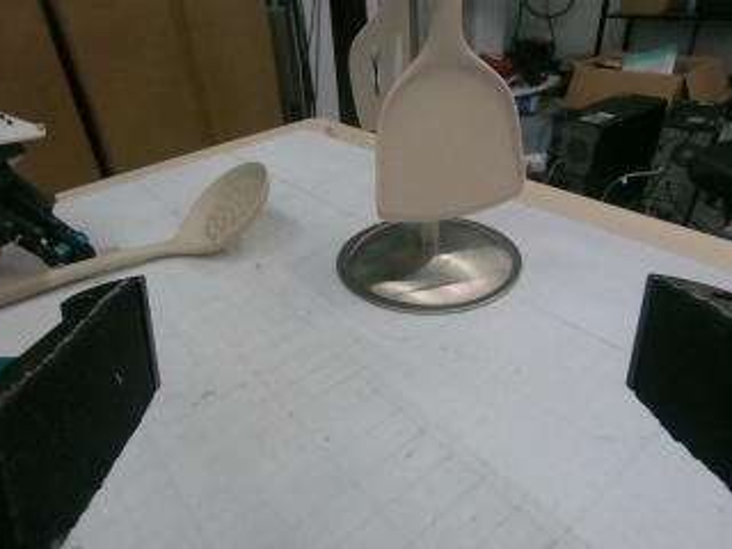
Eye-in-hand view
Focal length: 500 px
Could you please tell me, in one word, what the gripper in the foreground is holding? Nothing
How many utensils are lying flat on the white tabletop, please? There is one utensil lying on the tabletop.
Estimate the camera's range to pixel (53, 307). (in inches) approximately 15 in
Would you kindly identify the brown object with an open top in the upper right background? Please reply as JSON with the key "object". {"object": "cardboard box"}
